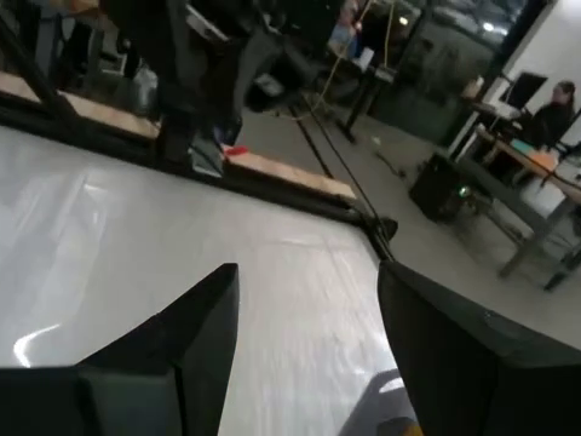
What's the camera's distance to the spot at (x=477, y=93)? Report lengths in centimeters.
464 centimeters.
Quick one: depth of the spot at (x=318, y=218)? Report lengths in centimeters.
70 centimeters.
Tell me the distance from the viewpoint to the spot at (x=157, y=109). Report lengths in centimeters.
57 centimeters.
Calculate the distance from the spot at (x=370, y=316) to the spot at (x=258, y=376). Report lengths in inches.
8 inches.
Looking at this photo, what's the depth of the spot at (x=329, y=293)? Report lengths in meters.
0.52 meters.
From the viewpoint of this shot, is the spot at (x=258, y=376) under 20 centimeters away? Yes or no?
No.
